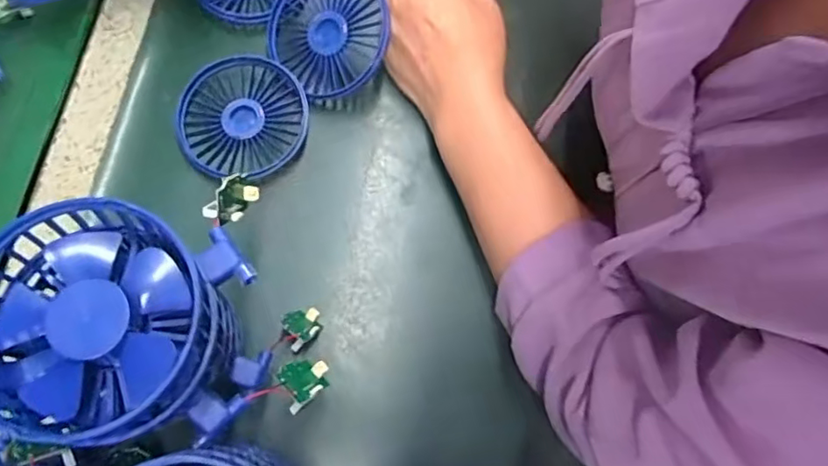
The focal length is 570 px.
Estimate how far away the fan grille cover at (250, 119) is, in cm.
39.9
